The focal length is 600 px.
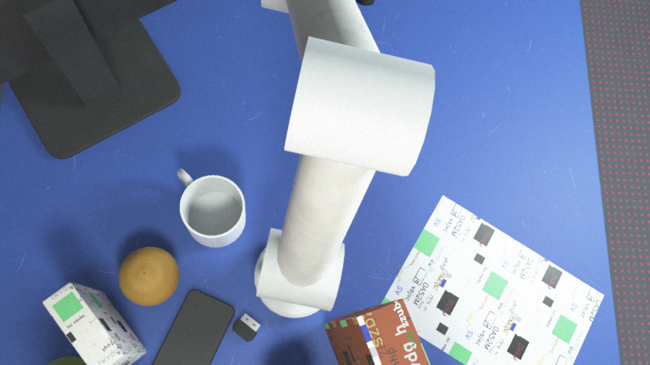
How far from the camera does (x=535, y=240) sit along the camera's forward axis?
94.8 centimetres

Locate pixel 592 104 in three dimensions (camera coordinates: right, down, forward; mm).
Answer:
(824, -240, 1838)

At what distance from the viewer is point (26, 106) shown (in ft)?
2.94

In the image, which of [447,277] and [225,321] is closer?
[225,321]

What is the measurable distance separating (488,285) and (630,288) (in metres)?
1.01

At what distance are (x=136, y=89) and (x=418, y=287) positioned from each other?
531 millimetres

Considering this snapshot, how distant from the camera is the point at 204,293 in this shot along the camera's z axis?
860 millimetres

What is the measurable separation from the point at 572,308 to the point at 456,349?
0.654 feet

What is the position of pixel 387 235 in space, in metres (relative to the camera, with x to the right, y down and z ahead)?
(0.096, 0.081, 0.922)

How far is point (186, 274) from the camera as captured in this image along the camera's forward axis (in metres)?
0.87

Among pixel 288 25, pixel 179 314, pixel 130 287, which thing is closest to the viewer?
pixel 130 287

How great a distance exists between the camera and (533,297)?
3.032 ft

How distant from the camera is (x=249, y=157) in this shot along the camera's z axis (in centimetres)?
92.8

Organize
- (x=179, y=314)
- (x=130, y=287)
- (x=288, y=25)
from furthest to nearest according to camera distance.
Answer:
(x=288, y=25), (x=179, y=314), (x=130, y=287)

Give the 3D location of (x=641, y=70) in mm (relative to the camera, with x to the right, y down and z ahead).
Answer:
(1004, -355, 1890)

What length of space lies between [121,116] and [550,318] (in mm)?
728

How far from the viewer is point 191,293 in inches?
33.78

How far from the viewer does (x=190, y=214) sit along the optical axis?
0.89 metres

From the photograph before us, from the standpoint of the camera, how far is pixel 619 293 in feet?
5.56

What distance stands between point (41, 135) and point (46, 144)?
0.01 metres

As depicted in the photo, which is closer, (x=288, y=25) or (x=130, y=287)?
(x=130, y=287)

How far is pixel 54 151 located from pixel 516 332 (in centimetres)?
74.6
